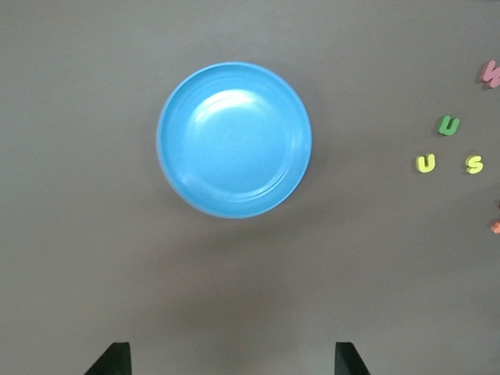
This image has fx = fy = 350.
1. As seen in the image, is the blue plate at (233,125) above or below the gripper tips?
above
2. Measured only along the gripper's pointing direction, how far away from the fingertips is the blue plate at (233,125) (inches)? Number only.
12.1
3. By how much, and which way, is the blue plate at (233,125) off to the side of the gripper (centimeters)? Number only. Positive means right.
-1.9
